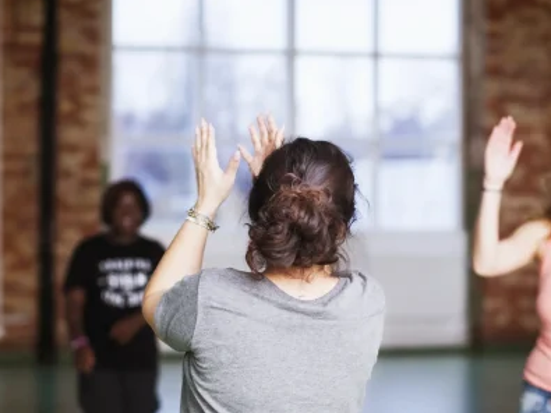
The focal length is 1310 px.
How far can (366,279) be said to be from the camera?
7.11ft

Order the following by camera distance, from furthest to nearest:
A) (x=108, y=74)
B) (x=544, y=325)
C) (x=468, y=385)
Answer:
(x=108, y=74) > (x=468, y=385) > (x=544, y=325)

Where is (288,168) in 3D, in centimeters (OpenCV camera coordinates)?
(2, -6, 197)

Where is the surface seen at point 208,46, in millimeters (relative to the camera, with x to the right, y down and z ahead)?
(-568, -1355, 11101)

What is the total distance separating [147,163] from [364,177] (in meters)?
1.94

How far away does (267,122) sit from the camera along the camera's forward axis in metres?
2.23

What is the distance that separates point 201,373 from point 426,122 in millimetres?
9773

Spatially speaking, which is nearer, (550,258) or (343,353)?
(343,353)

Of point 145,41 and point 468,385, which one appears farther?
point 145,41

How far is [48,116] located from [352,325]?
345 inches

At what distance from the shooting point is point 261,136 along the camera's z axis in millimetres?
2240

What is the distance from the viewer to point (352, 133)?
11442 millimetres

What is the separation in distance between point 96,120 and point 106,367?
6.14 metres

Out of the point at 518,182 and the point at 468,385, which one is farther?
the point at 518,182

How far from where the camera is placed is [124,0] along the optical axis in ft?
36.0

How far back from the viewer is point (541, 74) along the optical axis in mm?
11709

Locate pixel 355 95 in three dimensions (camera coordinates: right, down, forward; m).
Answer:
(0.70, -0.97, 11.43)

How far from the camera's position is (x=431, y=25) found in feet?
38.2

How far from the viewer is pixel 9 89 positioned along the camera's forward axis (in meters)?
10.5

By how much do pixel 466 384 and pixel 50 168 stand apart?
377 centimetres

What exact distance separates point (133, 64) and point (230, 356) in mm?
9180

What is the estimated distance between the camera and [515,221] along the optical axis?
37.8ft

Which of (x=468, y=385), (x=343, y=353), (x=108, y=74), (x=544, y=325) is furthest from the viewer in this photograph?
(x=108, y=74)
